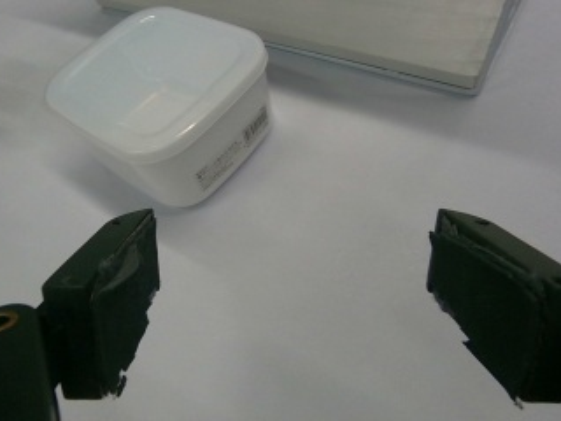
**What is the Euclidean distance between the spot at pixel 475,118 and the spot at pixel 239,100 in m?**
0.158

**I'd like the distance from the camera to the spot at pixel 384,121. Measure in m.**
0.267

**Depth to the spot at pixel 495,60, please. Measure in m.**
0.281

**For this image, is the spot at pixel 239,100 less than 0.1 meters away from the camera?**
no

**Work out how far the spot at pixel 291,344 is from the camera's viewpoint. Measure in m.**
0.196

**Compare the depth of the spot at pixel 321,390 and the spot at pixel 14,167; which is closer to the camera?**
spot at pixel 321,390

